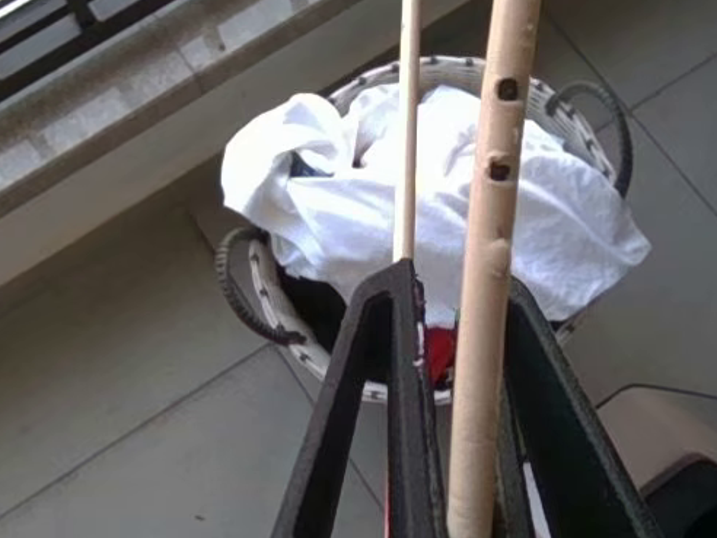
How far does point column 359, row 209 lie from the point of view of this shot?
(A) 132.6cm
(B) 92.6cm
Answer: B
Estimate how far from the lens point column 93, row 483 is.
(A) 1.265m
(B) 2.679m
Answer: A
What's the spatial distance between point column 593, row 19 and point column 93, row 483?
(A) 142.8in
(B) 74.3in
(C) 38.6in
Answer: C
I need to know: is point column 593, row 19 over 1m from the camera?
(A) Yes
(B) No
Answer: A
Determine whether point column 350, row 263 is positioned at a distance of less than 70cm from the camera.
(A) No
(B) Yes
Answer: A
